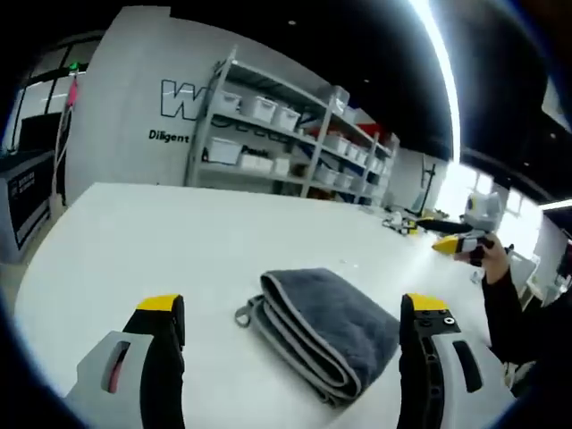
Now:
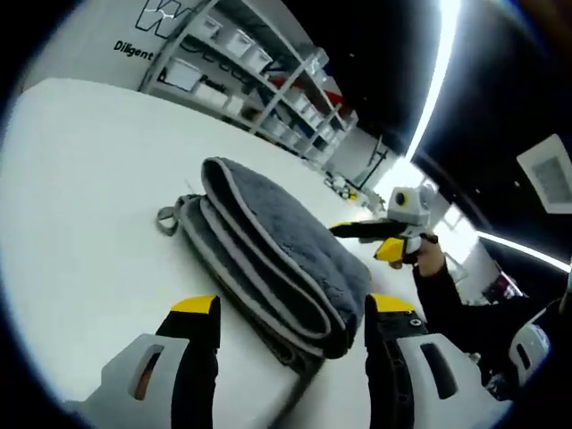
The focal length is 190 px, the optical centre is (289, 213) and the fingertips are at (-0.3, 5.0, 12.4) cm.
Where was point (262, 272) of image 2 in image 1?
[306, 349]
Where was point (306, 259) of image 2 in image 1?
[337, 336]
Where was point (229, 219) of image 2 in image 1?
[282, 316]
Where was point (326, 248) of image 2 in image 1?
[360, 320]
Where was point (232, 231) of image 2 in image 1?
[285, 323]
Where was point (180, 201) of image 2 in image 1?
[250, 303]
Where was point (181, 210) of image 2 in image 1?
[252, 310]
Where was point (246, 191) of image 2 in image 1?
[293, 294]
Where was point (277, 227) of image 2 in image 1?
[317, 318]
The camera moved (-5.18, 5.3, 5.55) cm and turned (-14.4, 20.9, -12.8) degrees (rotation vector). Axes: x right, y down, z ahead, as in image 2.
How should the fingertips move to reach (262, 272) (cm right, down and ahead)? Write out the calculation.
Match in image 1: (306, 349)
Lens distortion: large, but it mostly cancels out here
With the camera's turn undone = (306, 349) rotated by (14.4, -20.9, 12.8) degrees = (214, 285)
Parallax in x = 214 - 262 = -48 px
Pixels from centre = 214 - 289 = -75 px
Depth = (focal length * move right - pixels from centre * move ahead) / parallax = (190 * (-5.18) - (-75) * 5.55) / (-48) = (-984.2 - (-416.25)) / (-48) = -567.95 / (-48) = 11.8 cm
Right of the camera = (x - centre x) * depth / focal length = (262 - 289) * 11.8 / 190 = -1.7 cm
Down from the camera = (y - centre y) * depth / focal length = (272 - 213) * 11.8 / 190 = 3.7 cm
Offset = (right, down, depth) - fingertips = (-1.7, 3.7, 11.8) - (-0.3, 5.0, 12.4) = (-1.4, -1.3, -0.6) cm
If I closed now, would that point be between the fingertips? maybe
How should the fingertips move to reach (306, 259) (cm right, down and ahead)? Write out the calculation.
Match in image 1: (337, 336)
Lens distortion: too large to triangulate
Depth by eye ~ 13.6 cm
Right of the camera = (x - centre x) * depth / focal length = (306 - 289) * 13.6 / 190 = 1.2 cm
Down from the camera = (y - centre y) * depth / focal length = (259 - 213) * 13.6 / 190 = 3.3 cm
Offset = (right, down, depth) - fingertips = (1.2, 3.3, 13.6) - (-0.3, 5.0, 12.4) = (1.5, -1.7, 1.2) cm
If I closed now, would that point be between the fingertips? maybe
